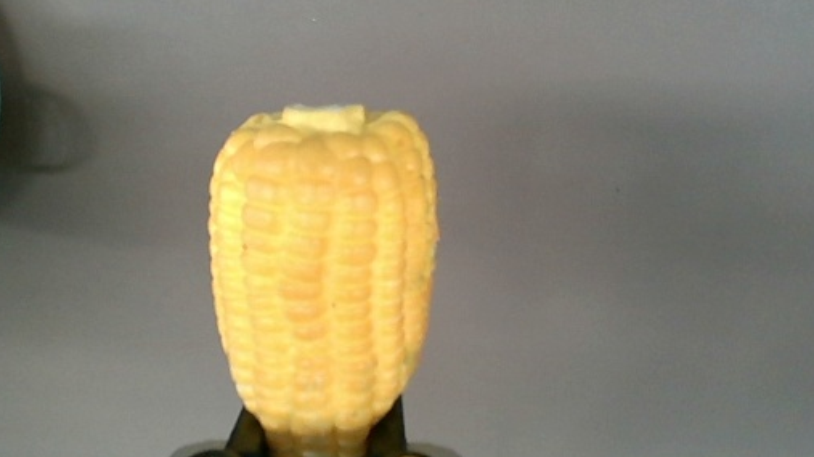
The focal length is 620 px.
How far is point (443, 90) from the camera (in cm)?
48.2
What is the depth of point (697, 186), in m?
0.489
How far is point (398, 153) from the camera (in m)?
0.121
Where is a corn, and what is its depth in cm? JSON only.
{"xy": [321, 193], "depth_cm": 11.1}
